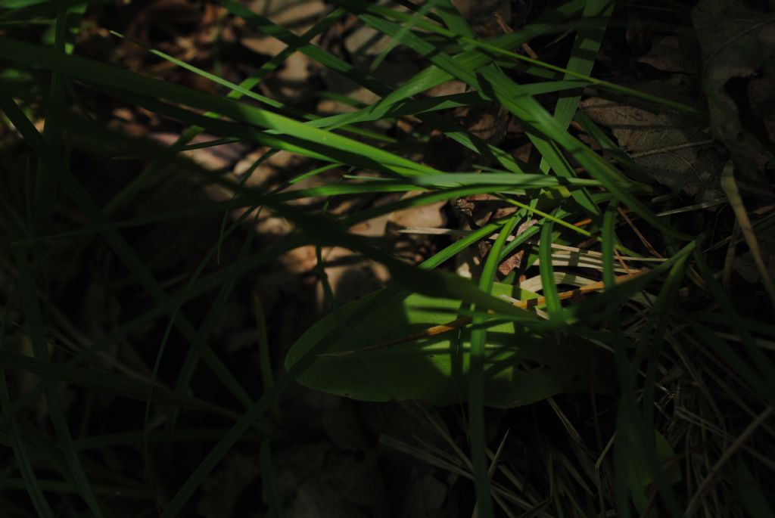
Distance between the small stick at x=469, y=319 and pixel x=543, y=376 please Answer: Close to 1.2 inches.
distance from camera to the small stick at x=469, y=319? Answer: About 11.4 inches.
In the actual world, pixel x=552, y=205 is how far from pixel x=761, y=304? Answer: About 2.9 inches apart.
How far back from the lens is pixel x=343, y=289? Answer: 14.9 inches or so.
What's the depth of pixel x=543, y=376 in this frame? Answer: It's roughly 11.6 inches from the lens.
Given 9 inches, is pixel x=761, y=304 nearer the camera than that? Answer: no
